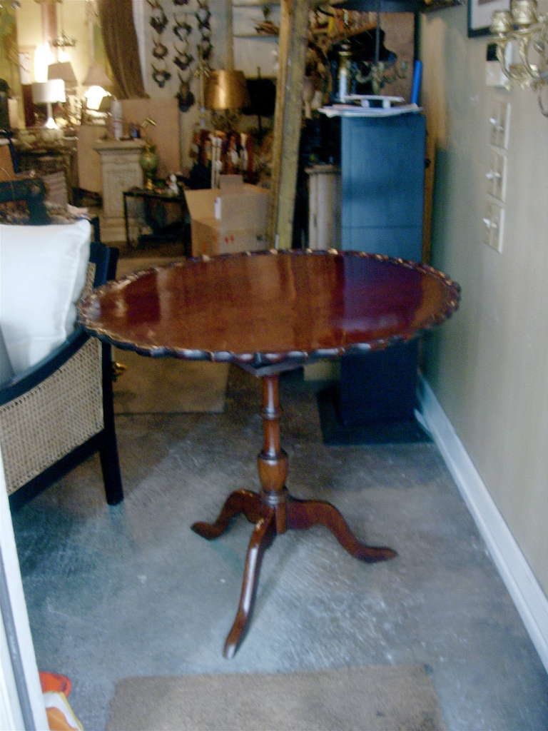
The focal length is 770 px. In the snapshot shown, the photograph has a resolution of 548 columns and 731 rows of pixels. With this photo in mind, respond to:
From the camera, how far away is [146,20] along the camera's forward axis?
7375 millimetres

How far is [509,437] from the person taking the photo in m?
2.10

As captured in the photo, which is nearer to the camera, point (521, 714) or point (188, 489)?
point (521, 714)

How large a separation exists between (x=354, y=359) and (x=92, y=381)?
41.1 inches

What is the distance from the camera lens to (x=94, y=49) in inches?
375

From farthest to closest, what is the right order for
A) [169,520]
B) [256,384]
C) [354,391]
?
[256,384], [354,391], [169,520]

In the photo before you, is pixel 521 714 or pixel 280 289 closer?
pixel 521 714

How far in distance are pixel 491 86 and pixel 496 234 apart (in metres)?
0.44

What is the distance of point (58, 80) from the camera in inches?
360

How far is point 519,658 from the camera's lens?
1815 millimetres

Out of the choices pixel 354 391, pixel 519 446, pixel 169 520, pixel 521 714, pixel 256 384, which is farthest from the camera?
pixel 256 384

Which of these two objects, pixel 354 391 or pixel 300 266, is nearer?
pixel 300 266

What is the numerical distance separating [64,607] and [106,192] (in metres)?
5.38

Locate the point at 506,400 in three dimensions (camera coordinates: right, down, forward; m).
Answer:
(0.65, 0.10, 2.13)

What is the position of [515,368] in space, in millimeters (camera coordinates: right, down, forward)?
(647, 9, 2055)

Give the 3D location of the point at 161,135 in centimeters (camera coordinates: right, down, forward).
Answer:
(-109, -223, 743)

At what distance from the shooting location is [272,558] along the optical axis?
7.36ft

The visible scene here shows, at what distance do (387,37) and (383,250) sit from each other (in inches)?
36.9

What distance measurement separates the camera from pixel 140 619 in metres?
2.00

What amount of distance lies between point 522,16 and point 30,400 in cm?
152

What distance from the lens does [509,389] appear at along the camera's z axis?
2.11 metres

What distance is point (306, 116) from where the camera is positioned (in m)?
3.72

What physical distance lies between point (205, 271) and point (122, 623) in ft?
3.29
